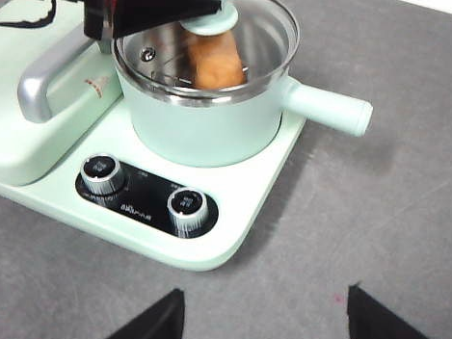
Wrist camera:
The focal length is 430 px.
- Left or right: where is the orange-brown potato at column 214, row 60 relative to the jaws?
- Left
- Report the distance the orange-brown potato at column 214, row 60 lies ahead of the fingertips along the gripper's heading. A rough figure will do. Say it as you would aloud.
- Eleven inches
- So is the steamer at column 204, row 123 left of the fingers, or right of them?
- Left
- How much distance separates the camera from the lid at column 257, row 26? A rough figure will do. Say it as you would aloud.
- Sixteen inches
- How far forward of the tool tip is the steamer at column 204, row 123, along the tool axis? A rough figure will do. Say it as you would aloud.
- Ten inches
